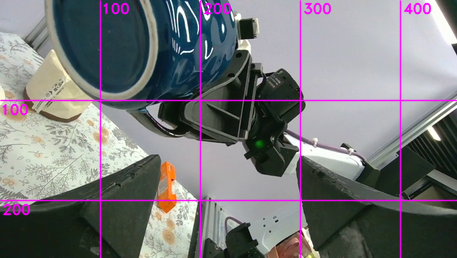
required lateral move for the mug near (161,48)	left
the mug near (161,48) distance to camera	11 cm
